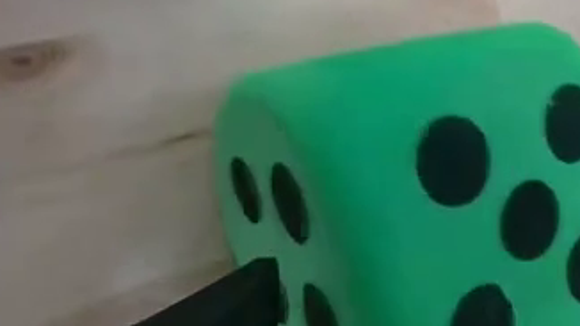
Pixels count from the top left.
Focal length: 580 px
**Question:** Depth of the spot at (255, 191) from the viewer (centimetres)? Roughly is fine.
**Answer:** 13 cm

**Question:** Which one is more distant from the lens: the spot at (70, 282) or the spot at (433, 31)?
**Answer:** the spot at (433, 31)

**Question:** Tell me if the spot at (178, 52) is beyond 40 cm from the camera. True or false?
**Answer:** false

**Question:** Does the spot at (75, 239) or the spot at (265, 164) sit farther from the camera?
**Answer:** the spot at (75, 239)

**Question:** how far the spot at (178, 52) from the spot at (75, 239)
[centimetres] Roughly is fine.
**Answer:** 5 cm

